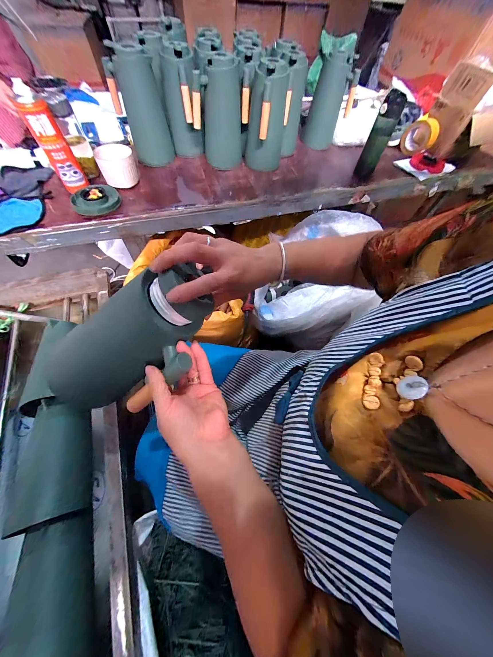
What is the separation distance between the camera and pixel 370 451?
0.168m

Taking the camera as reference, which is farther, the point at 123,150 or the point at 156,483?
the point at 123,150

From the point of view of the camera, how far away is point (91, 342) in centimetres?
33.5

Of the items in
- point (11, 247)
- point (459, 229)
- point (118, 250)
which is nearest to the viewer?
point (459, 229)

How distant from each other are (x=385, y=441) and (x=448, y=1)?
190.8 cm

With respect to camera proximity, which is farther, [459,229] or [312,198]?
[312,198]

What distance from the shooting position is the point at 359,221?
2.096 ft

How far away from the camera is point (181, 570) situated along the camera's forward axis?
469mm

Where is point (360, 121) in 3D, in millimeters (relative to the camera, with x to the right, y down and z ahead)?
(549, -1000, 1031)

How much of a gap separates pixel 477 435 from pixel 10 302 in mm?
1084

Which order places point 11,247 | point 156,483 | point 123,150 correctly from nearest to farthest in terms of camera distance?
point 156,483 < point 11,247 < point 123,150

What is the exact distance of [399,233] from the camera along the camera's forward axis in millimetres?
288

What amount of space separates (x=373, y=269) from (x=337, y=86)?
1.126 metres

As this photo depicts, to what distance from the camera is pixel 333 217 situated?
66.2cm

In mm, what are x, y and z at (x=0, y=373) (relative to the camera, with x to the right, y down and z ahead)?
(-802, 145, 696)

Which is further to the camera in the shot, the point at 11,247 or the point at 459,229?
the point at 11,247

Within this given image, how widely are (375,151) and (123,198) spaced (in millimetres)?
862

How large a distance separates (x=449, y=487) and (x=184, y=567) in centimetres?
62.3

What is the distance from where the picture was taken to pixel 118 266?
56.98 inches

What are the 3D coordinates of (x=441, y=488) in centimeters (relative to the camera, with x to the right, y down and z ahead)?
(11.0, 9.1, 12.1)

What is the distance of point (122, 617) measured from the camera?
36.1 cm

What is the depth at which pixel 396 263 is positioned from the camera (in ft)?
0.925

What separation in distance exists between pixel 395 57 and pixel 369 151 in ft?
3.551
